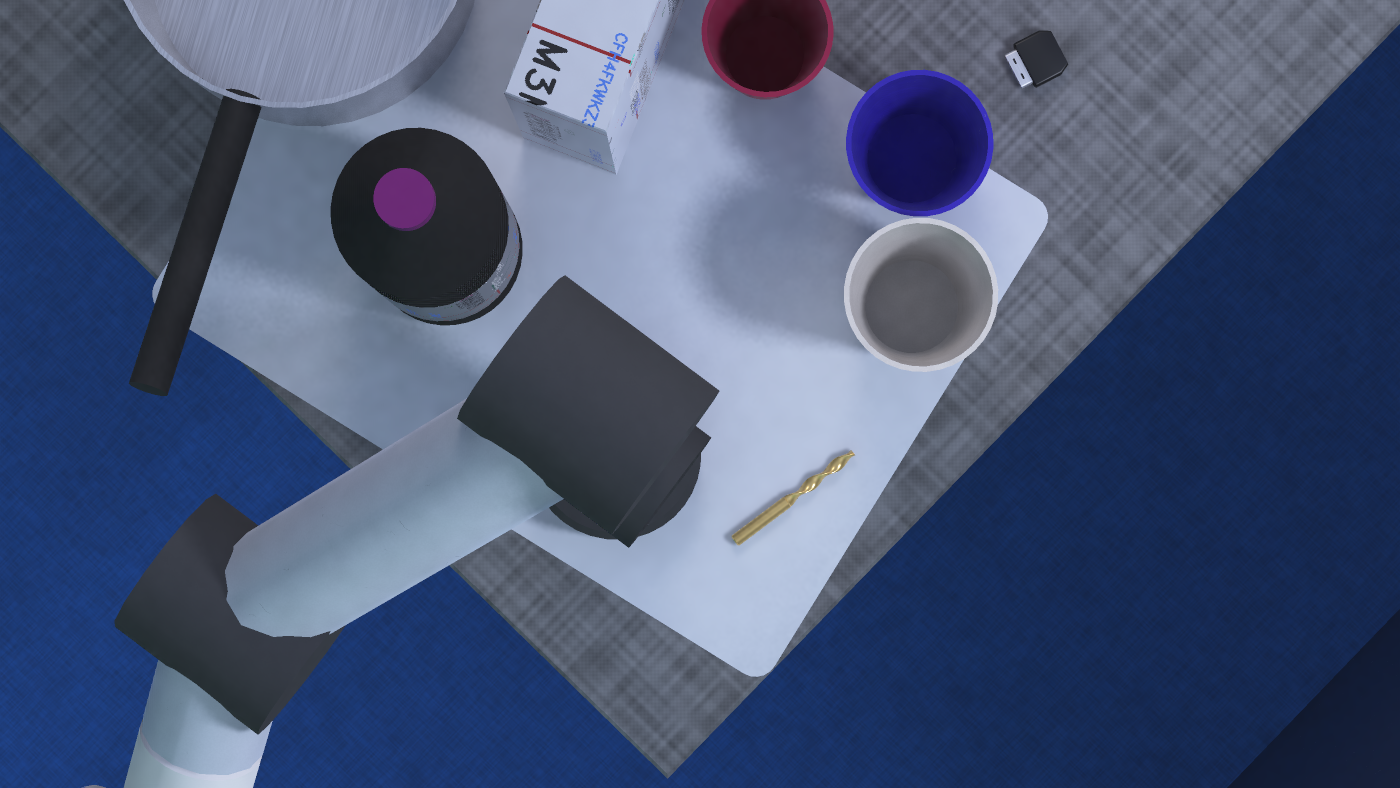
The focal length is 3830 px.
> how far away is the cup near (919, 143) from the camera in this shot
Approximately 2.20 m
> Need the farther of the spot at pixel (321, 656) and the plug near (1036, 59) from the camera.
The plug near (1036, 59)
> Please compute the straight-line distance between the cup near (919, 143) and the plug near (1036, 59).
Approximately 0.08 m
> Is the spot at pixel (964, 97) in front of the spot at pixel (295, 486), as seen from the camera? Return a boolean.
True
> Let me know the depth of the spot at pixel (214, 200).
Approximately 2.08 m
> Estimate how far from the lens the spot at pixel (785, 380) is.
Approximately 2.20 m
